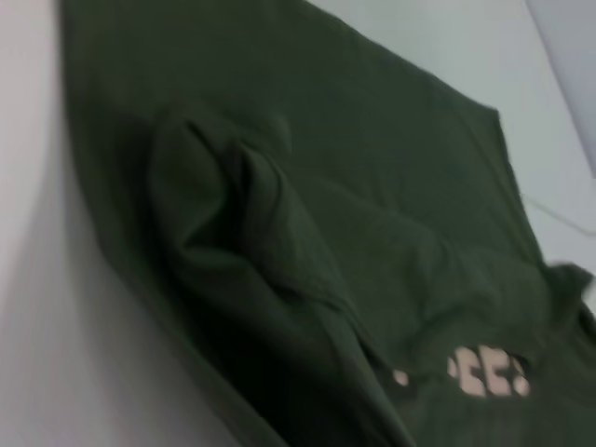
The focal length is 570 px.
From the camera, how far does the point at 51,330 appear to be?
0.682 feet

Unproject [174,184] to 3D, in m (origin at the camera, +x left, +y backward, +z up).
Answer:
(0.054, -0.264, 0.020)

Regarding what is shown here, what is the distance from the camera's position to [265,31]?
1.283 feet

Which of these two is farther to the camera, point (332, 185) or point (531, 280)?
point (531, 280)

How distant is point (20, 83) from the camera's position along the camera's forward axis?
24.1cm

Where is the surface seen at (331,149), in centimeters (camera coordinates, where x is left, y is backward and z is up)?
(-2.7, -39.1, 5.4)

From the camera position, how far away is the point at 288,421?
0.859 ft

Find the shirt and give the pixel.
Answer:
[279, 234]

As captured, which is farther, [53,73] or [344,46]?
[344,46]

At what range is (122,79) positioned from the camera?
279 millimetres

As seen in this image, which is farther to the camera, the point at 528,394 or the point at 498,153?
the point at 498,153

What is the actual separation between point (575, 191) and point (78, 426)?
0.773 m

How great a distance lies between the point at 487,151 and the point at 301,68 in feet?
0.909

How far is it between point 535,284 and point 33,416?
0.469 m

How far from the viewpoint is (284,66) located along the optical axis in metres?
0.392

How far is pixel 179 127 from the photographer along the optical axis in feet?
0.916

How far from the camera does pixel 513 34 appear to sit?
898 millimetres
